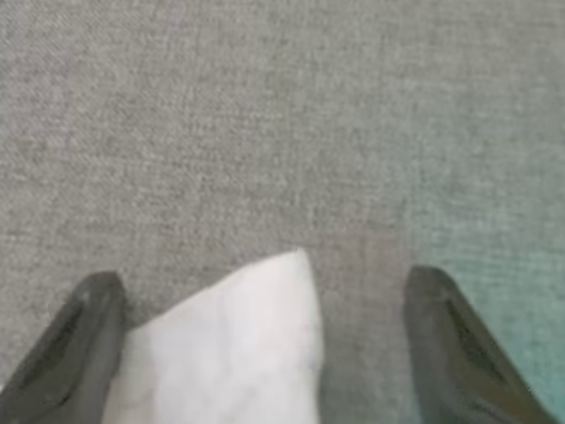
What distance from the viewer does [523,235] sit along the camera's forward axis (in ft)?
0.335

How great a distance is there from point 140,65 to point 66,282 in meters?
0.043

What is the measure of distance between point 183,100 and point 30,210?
3.2cm

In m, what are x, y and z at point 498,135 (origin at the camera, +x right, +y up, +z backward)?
(0.034, 0.012, -0.113)

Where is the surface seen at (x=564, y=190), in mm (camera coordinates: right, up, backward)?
(42, 3, -107)

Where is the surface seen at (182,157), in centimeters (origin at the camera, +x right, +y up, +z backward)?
(-1.6, 0.9, -11.3)

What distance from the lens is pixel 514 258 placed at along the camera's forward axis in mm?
100

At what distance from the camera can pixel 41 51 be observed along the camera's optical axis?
12.6 cm

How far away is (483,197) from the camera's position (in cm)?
10.6

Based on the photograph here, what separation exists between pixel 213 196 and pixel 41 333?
1.29 inches

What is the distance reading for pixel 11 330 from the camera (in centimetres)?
9.8

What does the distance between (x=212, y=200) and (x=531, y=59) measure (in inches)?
2.40

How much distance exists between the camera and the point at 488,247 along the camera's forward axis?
101 mm

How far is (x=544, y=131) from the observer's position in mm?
114

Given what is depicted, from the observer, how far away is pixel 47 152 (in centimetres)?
11.4

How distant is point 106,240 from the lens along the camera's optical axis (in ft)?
0.344
